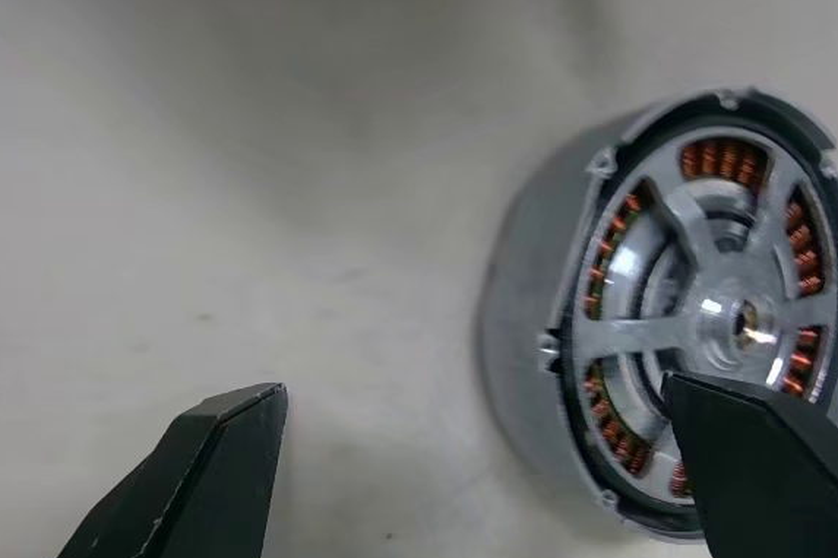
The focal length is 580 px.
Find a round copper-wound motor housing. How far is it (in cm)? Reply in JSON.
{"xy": [676, 243], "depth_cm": 11.2}
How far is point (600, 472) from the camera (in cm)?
10.9
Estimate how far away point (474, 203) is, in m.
0.116
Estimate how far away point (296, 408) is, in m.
0.105
